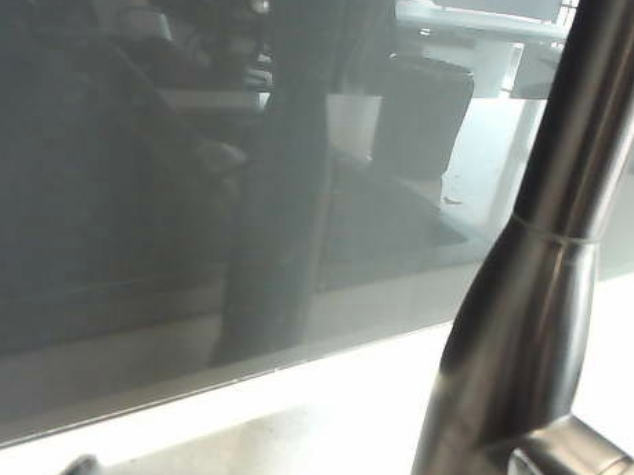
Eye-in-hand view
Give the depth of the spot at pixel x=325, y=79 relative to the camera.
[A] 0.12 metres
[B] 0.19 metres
B
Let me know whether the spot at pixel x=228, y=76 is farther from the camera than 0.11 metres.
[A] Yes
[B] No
A
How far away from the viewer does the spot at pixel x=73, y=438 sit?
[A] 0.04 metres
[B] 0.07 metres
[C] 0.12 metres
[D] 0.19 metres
D
